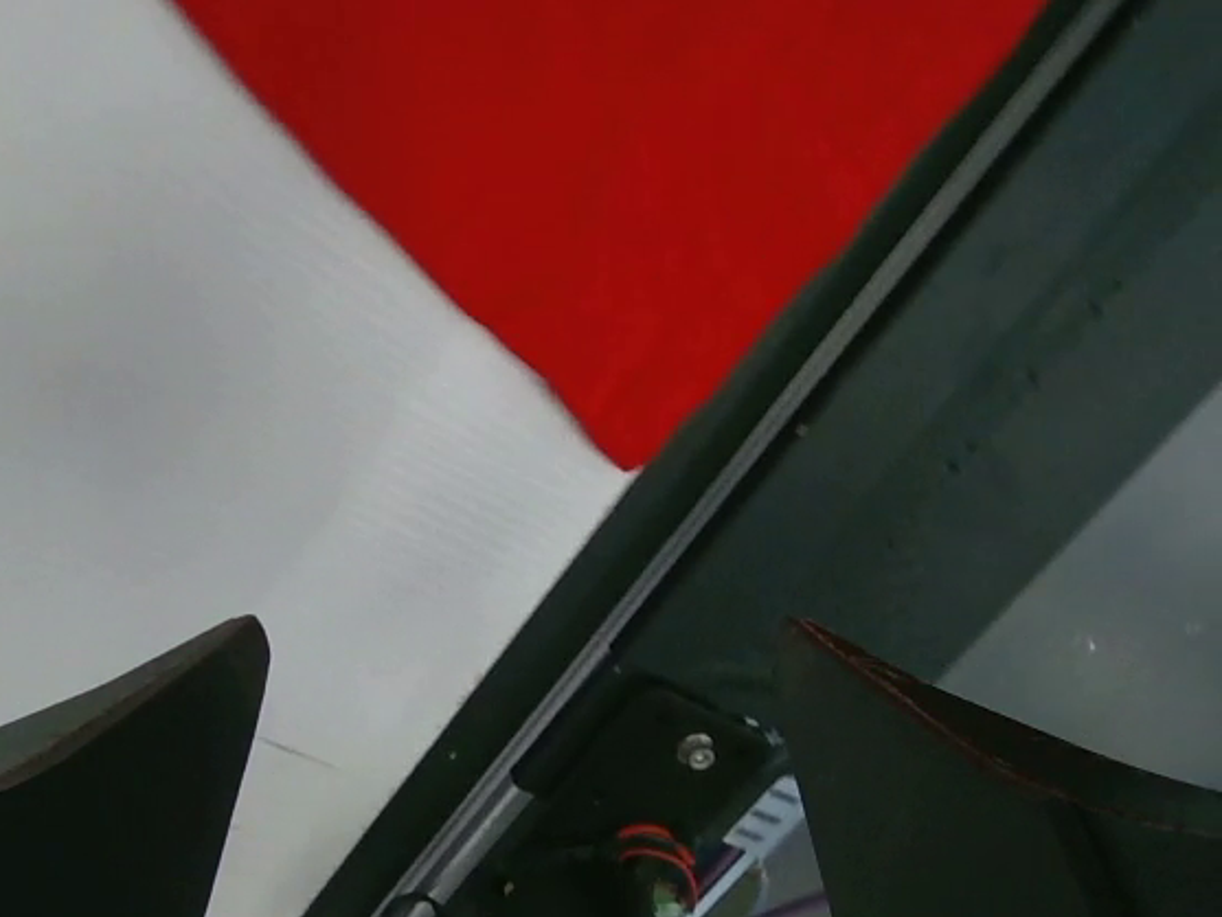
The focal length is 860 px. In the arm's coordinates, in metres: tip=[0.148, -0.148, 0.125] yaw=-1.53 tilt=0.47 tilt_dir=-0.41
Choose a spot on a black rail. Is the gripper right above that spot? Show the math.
Black rail: pixel (913, 417)
Where the gripper would land: (431, 425)
Gap right in the image ≈ 0.160 m
Gap up in the image ≈ -0.009 m
Image right, in the arm's axes = (cos(yaw), sin(yaw)) = (cos(-1.53), sin(-1.53)) = (0.041, -0.999)
Image up, in the arm's axes = (-sin(yaw), cos(yaw)) = (0.999, 0.041)
Move = gap right × image right + gap up × image up = 0.160 × (0.041, -0.999) + (-0.009) × (0.999, 0.041) = (-0.002, -0.160) m
New position = tip + move = (0.148, -0.148) + (-0.002, -0.160) = (0.146, -0.308) m
Length of the move = √((-0.002)² + (-0.160)²) = 0.160 m
Lined up (within 0.02 m)? 0.160 ≥ 0.02, so no
